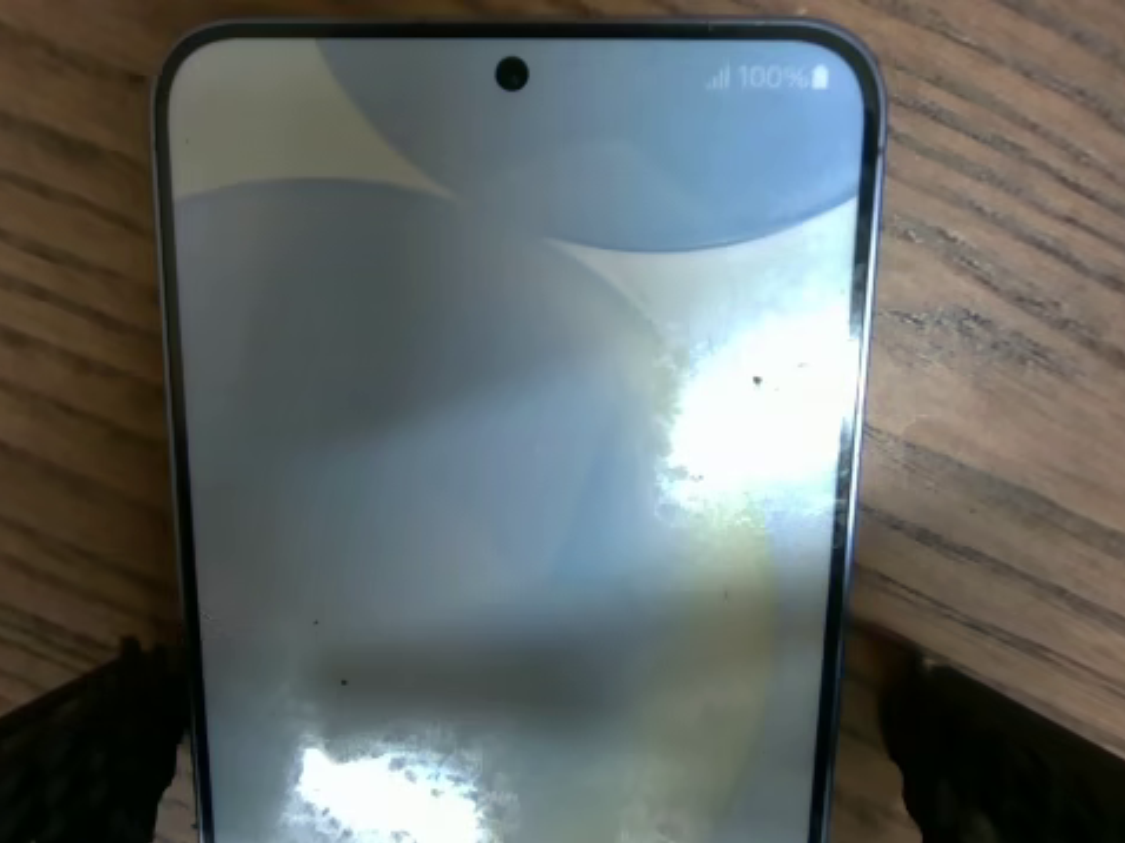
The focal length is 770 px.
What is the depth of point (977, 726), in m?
0.080
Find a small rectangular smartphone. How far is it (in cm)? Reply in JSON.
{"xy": [516, 224], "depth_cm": 7.8}
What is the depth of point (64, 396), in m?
0.093
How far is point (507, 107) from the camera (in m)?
0.077
